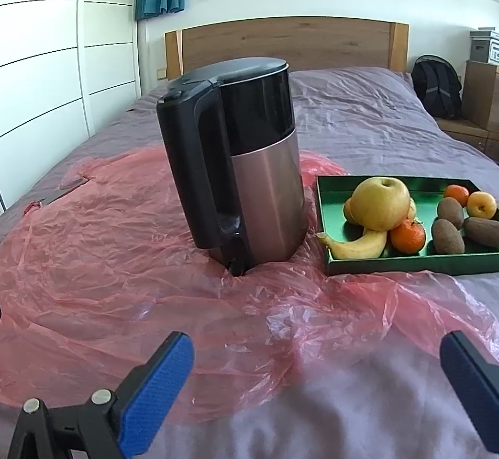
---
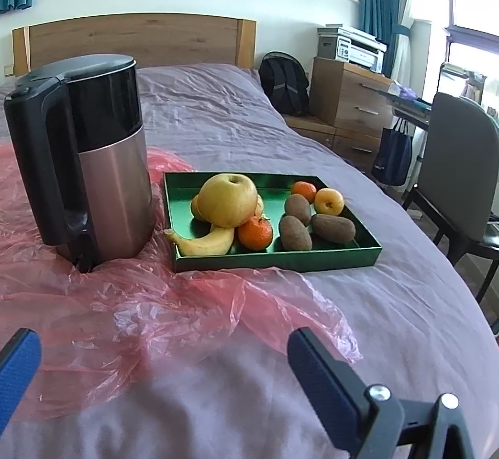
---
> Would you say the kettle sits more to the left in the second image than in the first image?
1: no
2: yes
2
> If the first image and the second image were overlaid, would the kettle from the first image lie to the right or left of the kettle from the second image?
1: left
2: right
2
